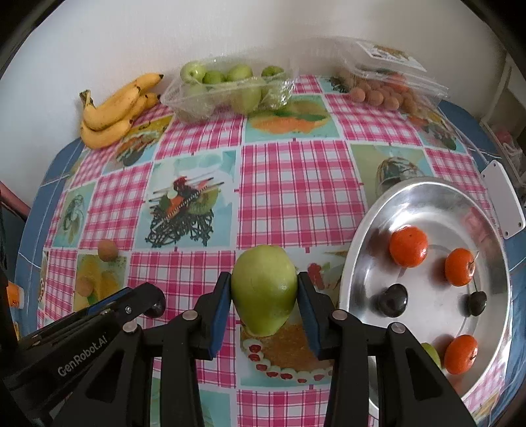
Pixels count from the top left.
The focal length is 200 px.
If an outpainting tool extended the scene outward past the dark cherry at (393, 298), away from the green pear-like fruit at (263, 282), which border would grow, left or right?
Right
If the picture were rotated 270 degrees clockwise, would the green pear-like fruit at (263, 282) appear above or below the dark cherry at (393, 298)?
Below
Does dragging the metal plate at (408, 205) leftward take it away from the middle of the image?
No
